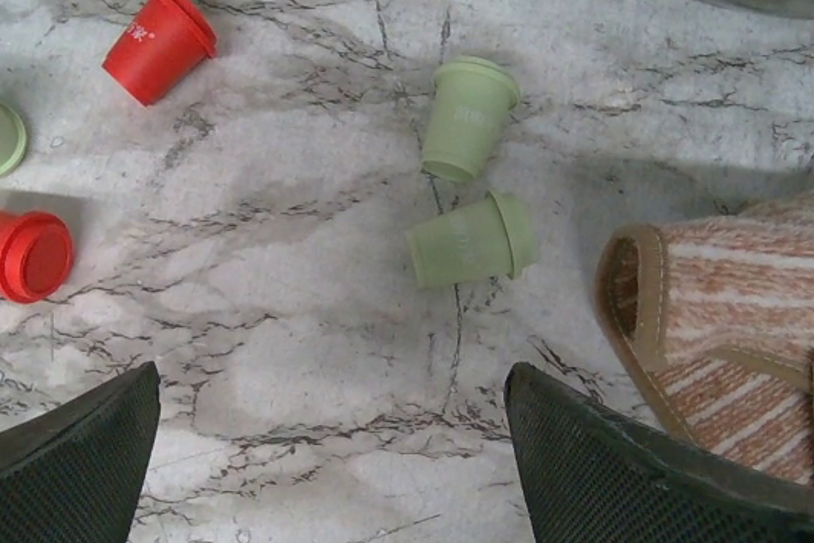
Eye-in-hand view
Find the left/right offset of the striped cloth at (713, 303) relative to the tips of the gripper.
Close to 12.2 centimetres to the right.
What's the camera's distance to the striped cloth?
I'd estimate 18.6 centimetres.
